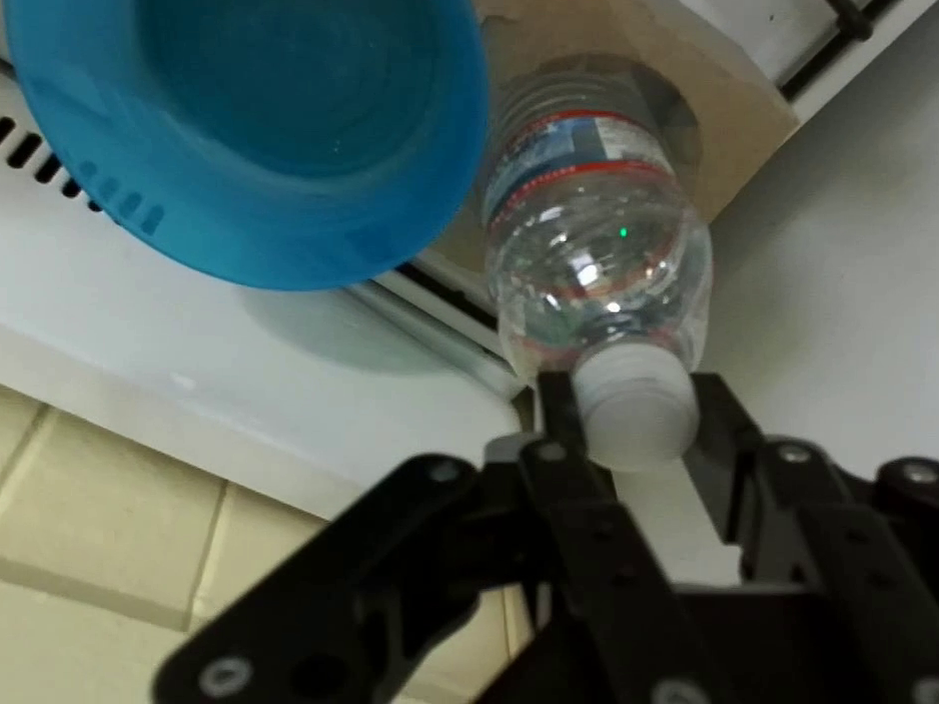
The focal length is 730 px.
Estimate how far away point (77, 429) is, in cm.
31.5
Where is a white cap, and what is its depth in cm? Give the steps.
Position in the image: (636, 410)
Endpoints: (623, 342), (652, 471)
Apparent span = sqrt((652 - 623)**2 + (471 - 342)**2) = 132 px
Real span ~ 2.9 cm
Distance from the camera = focal length * real span / apparent span = 730 * 2.9 / 132 = 16.0 cm
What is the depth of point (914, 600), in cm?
8.5
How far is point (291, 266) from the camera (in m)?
0.234
